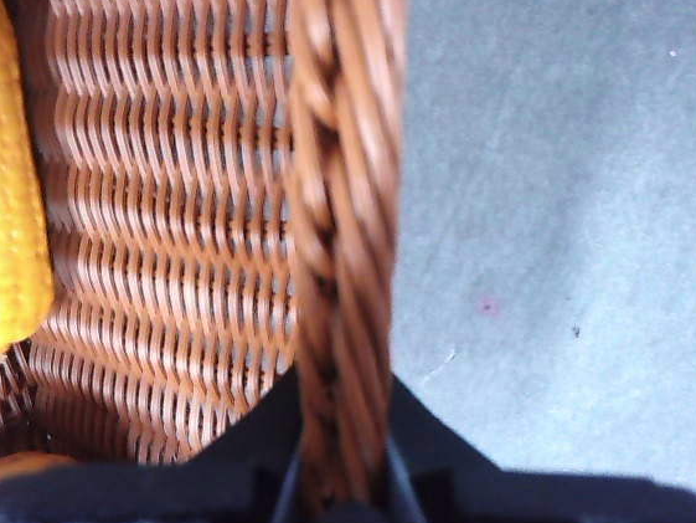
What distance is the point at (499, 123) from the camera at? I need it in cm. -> 22.2 centimeters
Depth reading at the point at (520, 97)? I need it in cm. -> 21.8 centimeters
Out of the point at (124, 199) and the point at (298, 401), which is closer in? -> the point at (298, 401)
